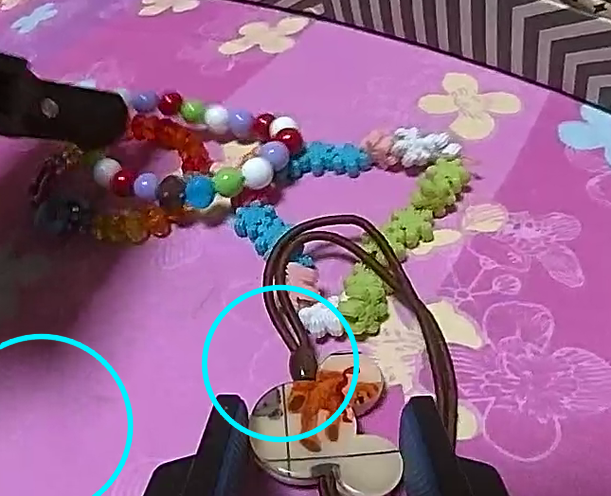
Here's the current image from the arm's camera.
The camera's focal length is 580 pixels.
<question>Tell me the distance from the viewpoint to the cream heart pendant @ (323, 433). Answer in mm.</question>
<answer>roughly 124 millimetres</answer>
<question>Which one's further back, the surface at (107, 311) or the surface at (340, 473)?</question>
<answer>the surface at (107, 311)</answer>
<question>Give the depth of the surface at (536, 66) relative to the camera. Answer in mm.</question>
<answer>roughly 200 millimetres</answer>
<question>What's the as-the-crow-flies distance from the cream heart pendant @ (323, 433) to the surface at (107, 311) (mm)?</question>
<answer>roughly 79 millimetres</answer>
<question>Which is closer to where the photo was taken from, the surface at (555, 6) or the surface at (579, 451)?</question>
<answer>the surface at (579, 451)</answer>
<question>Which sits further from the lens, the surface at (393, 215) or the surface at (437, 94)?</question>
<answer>the surface at (437, 94)</answer>
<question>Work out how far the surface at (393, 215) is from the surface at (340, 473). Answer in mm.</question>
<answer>roughly 78 millimetres</answer>
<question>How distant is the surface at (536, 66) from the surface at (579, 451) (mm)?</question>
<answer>roughly 144 millimetres</answer>
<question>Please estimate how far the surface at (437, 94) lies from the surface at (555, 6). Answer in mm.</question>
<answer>roughly 57 millimetres</answer>
